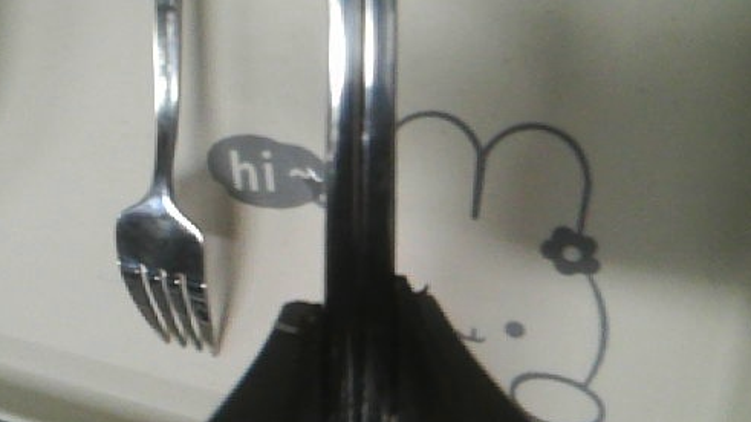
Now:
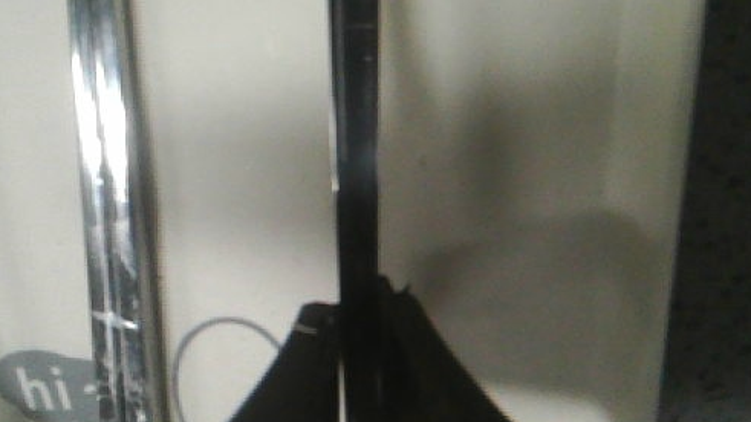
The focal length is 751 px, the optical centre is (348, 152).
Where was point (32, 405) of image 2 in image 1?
[239, 186]
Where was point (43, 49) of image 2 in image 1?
out of view
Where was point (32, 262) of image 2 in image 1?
[262, 54]
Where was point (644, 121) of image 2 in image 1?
out of view
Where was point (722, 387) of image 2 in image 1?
out of view
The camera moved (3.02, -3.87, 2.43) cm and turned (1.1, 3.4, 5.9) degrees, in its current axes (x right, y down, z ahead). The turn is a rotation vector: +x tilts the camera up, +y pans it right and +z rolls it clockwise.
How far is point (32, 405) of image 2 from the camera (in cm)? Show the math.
Match in image 1: (239, 186)
Lens distortion: small
Without the rotation = (239, 186) rotated by (-1.1, -3.4, -5.9) degrees = (198, 214)
Disparity in y = 214 − 405 = -191 px
Pixels from centre = 214 − 152 = 62 px
Depth = (focal length × move down − pixels from centre × move ahead) / disparity = (751 × (-3.87) − 62 × 2.43) / (-191) = (-2906.37 − 150.66) / (-191) = -3057.03 / (-191) = 16.0 cm
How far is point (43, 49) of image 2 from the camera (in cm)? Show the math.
Match in image 1: out of view, so can't triangulate
Estimated depth ≈ 13.6 cm
